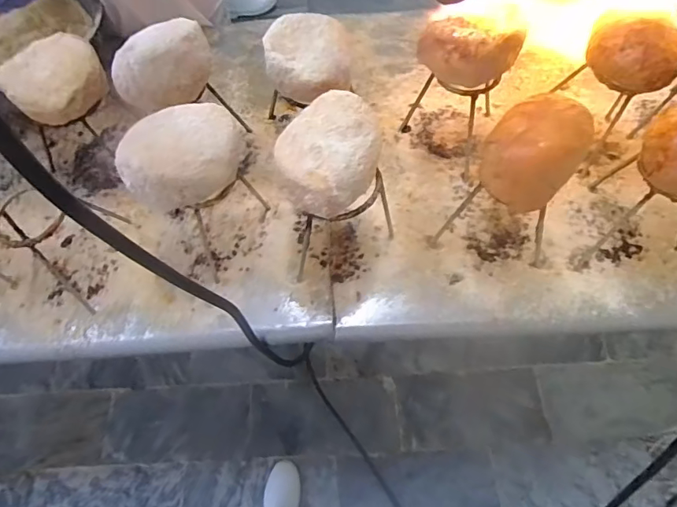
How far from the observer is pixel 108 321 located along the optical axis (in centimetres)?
70.4

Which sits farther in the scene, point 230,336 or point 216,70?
point 216,70

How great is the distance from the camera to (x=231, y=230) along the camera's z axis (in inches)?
29.67

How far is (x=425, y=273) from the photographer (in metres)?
0.710

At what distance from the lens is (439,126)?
83.8 cm

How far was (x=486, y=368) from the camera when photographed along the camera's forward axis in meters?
1.402

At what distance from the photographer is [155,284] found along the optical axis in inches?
28.30

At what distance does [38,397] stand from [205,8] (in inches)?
49.34

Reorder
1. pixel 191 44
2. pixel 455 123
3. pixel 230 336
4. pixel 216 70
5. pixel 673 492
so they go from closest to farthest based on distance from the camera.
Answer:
1. pixel 191 44
2. pixel 230 336
3. pixel 455 123
4. pixel 216 70
5. pixel 673 492

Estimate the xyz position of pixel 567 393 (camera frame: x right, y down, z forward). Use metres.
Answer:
(0.668, 0.407, 1.420)

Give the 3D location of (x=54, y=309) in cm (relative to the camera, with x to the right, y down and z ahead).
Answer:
(-43.7, 8.5, 71.9)

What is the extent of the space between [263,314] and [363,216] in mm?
223

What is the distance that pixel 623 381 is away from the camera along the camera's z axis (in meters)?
1.438

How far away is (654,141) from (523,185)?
161 mm

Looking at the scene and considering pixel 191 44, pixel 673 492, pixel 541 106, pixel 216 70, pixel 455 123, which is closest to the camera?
pixel 541 106

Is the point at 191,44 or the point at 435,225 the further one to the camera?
the point at 435,225

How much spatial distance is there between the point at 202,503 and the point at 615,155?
1.290 meters

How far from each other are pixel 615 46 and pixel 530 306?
365mm

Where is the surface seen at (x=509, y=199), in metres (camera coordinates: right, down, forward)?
(0.200, -0.065, 0.558)

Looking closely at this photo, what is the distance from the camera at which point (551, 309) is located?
684 mm

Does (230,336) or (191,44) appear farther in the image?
(230,336)

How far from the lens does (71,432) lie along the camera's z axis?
140.4cm

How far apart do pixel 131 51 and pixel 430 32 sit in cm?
39.4
